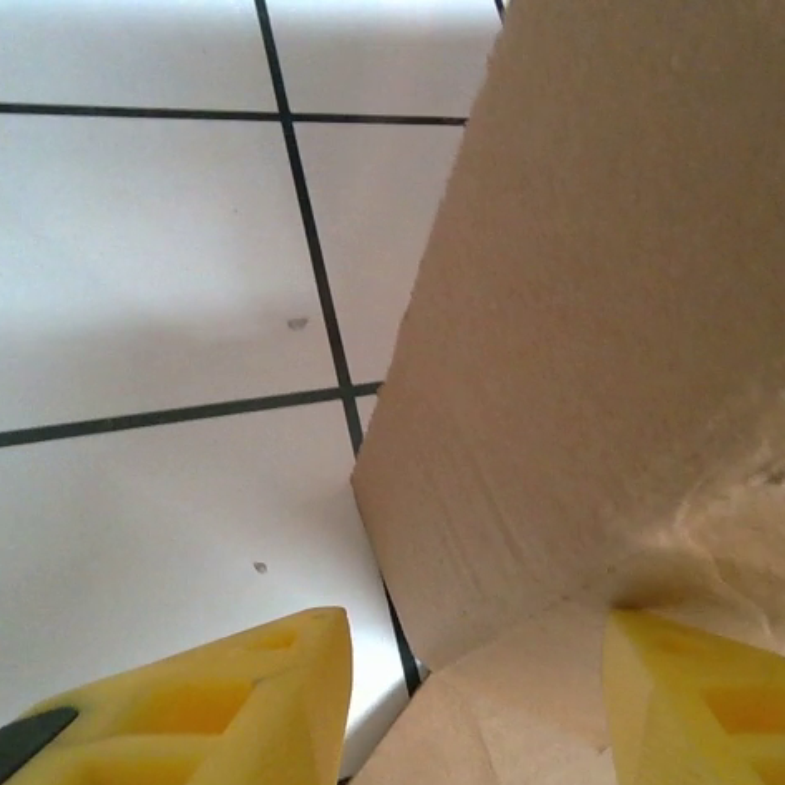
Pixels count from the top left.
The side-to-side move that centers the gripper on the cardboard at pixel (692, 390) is 0.02 m right.
